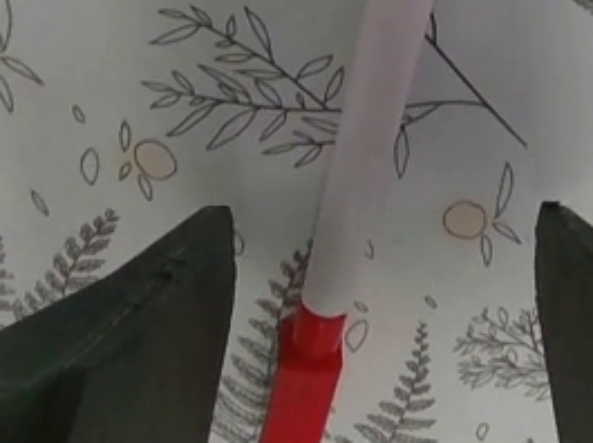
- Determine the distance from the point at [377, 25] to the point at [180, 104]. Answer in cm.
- 3.5 cm.
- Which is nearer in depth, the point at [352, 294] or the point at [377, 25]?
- The point at [377, 25].
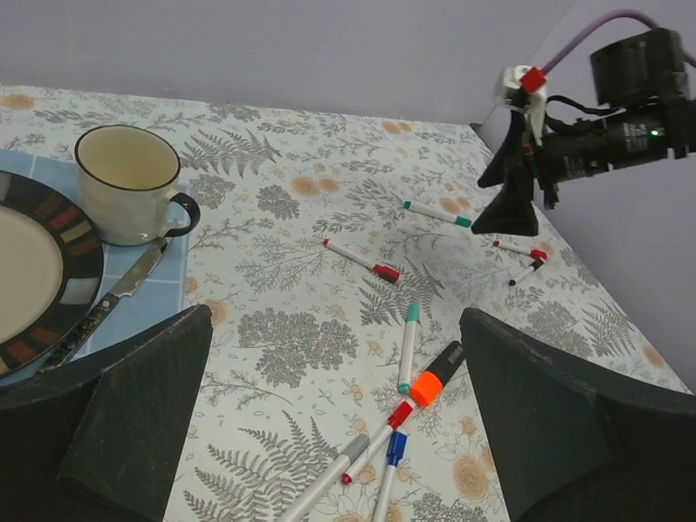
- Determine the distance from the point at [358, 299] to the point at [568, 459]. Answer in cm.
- 43.3 cm.
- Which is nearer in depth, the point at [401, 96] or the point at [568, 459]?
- The point at [568, 459].
